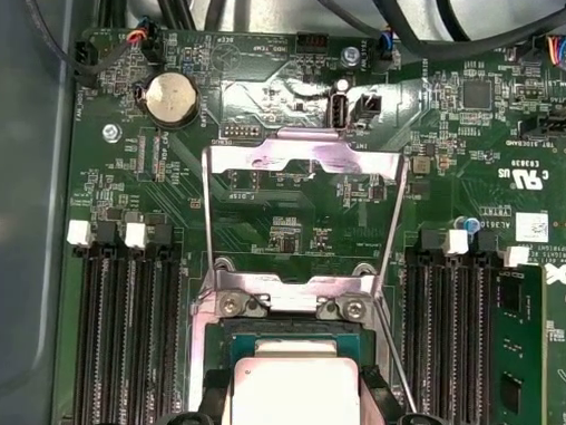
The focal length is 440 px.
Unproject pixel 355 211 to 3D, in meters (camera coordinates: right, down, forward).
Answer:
(0.029, 0.000, 0.175)

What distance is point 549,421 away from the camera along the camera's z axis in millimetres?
173

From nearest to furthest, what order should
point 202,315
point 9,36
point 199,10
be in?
point 9,36, point 202,315, point 199,10

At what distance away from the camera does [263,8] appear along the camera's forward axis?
19.3 cm

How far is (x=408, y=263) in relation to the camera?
17.3 centimetres

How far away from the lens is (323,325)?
0.161 metres

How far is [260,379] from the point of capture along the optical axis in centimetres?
14.8

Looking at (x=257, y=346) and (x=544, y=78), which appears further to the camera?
(x=544, y=78)

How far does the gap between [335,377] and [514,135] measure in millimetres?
119

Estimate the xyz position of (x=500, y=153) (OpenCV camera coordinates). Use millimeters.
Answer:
(87, -24, 179)

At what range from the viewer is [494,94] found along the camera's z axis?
18.1 centimetres

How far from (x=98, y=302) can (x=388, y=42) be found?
14.5cm

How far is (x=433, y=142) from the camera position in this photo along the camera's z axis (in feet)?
0.585

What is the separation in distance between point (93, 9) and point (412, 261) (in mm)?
171

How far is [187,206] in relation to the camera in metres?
0.173

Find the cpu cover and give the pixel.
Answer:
[306,150]

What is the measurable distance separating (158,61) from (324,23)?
0.244ft
